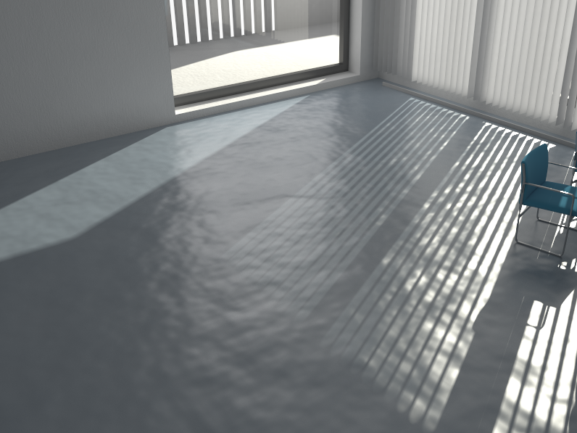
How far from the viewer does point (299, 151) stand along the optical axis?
7071 millimetres

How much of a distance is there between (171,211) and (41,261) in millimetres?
1199

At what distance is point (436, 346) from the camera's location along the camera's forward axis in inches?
161

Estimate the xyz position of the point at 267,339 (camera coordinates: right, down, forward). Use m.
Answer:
(-0.13, 0.79, 4.20)

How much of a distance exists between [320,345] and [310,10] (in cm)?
603

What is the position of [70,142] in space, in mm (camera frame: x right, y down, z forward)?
(-2445, -833, 7303)

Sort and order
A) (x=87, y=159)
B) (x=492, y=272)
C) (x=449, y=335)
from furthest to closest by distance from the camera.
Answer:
(x=87, y=159) → (x=492, y=272) → (x=449, y=335)

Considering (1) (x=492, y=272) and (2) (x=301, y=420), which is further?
(1) (x=492, y=272)

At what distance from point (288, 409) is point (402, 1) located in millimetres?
6568

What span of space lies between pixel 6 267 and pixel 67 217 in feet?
2.81

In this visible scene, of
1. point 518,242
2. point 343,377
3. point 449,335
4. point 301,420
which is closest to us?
point 301,420

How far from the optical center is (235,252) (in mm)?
5182

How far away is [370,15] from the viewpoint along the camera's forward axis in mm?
9128

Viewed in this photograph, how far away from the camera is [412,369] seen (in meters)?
3.91

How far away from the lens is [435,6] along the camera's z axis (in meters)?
8.17

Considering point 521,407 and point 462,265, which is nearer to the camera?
point 521,407

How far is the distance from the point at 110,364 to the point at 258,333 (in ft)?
3.07

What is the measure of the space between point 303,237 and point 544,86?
12.6 feet

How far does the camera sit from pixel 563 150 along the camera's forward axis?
6.96 m

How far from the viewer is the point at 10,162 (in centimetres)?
692

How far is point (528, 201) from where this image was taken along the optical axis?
5032 mm

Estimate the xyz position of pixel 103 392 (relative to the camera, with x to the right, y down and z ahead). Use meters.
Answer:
(-1.07, 1.02, 3.81)

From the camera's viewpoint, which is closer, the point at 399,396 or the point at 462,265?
the point at 399,396
